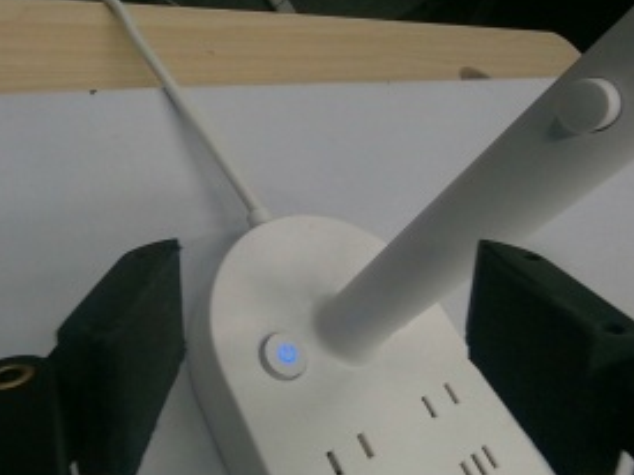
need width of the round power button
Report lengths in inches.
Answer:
0.6 inches
